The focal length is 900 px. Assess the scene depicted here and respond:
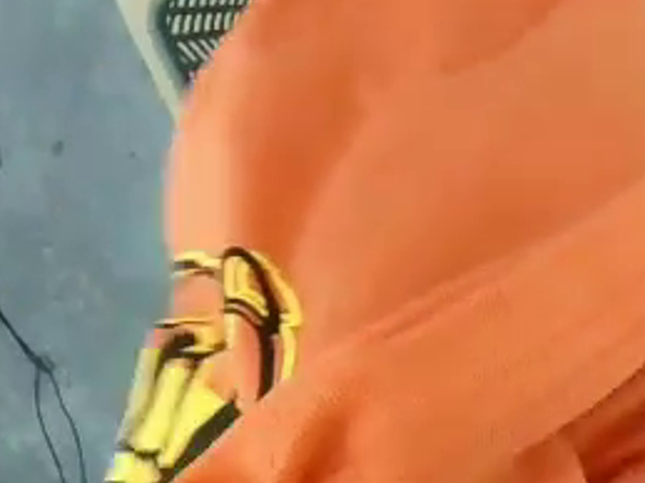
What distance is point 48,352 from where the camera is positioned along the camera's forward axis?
1878 mm

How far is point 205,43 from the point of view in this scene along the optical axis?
53.4 cm

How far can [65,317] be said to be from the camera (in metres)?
1.834

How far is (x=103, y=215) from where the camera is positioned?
1.735m

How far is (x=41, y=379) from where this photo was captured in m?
1.905

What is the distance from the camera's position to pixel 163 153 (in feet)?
5.431

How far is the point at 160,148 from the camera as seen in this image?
1650 mm

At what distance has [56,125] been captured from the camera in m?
1.713
